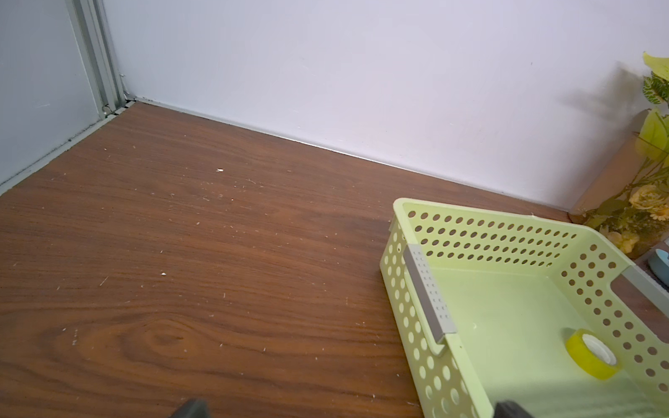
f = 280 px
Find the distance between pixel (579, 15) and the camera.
Approx. 450 mm
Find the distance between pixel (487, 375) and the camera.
Approx. 239 mm
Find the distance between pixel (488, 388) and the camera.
Approx. 230 mm
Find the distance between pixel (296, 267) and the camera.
Approx. 301 mm
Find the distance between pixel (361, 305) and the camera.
Approx. 279 mm
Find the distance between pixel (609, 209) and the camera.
Approx. 512 mm
